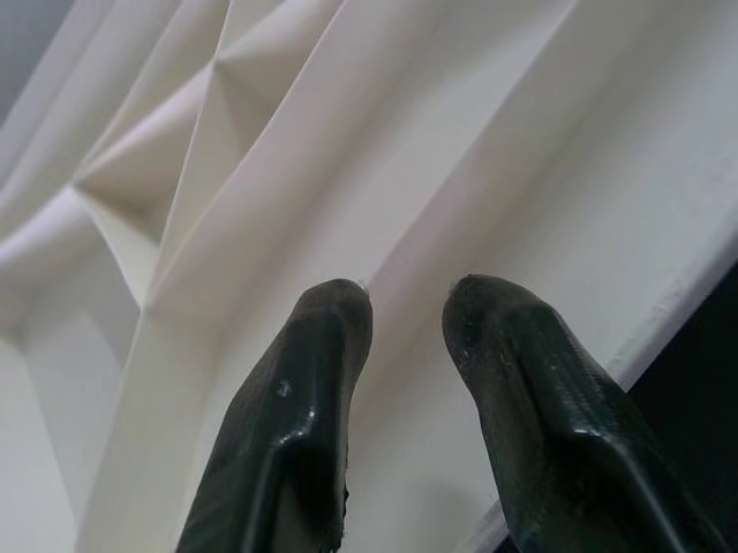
Question: How far is the spot at pixel 521,487 away from the spot at pixel 50,235 (inches)?
Answer: 8.3in

Question: Depth of the spot at pixel 50,235 from the viewer (inches)?
Answer: 7.7in

Question: Looking at this photo, what's the depth of the spot at pixel 521,487 (inches)?
Answer: 2.5in

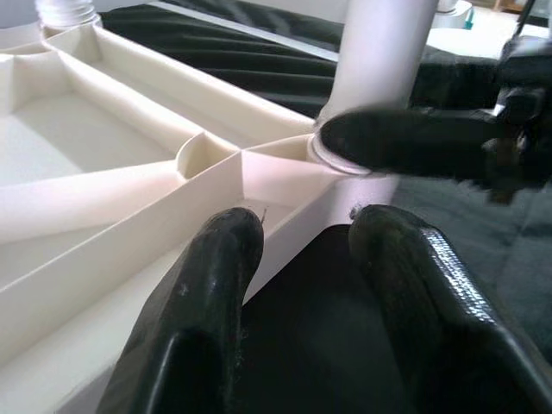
Question: How far is the spot at pixel 69,280 away from the spot at pixel 373,155 (inches)?
Answer: 5.4in

Question: Depth of the spot at pixel 375,295 from the viewer (inches)?
Answer: 3.4in

Question: Looking at this photo, what's the depth of the spot at pixel 517,299 (inches)?
Answer: 6.9in

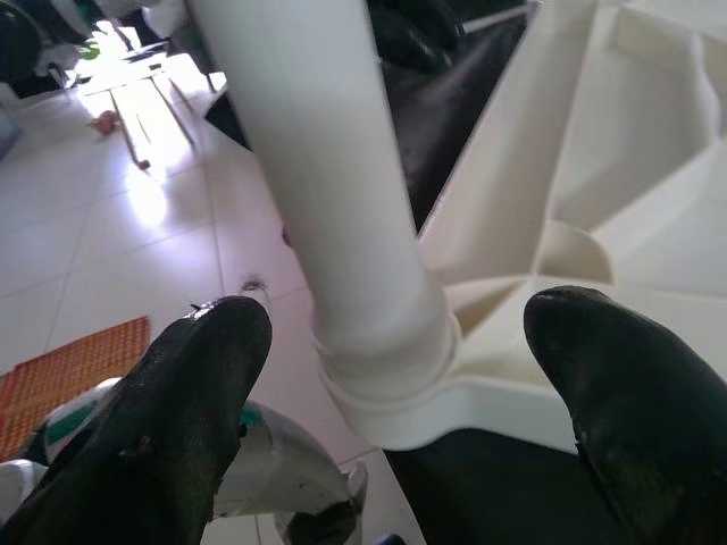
Question: How far is the spot at pixel 185,375 away from the spot at pixel 624,420 (inches)?
Answer: 2.6in

Question: Depth of the spot at pixel 608,318 from the viewer (inches)?
Answer: 3.2in

Question: Looking at this photo, what's the depth of the spot at pixel 404,369 (inches)?
Answer: 6.3in

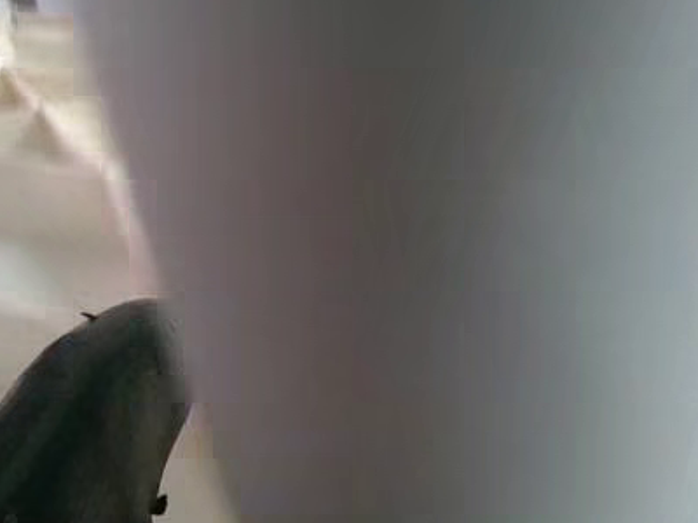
Question: How far is the spot at pixel 313,215 away from the spot at pixel 88,441 (inches)?
Answer: 1.3in

Question: Depth of the spot at pixel 88,441 from the viewer (inches)?
Answer: 2.7in

Question: Looking at this photo, what's the depth of the spot at pixel 313,215 (inches)?
Answer: 2.2in

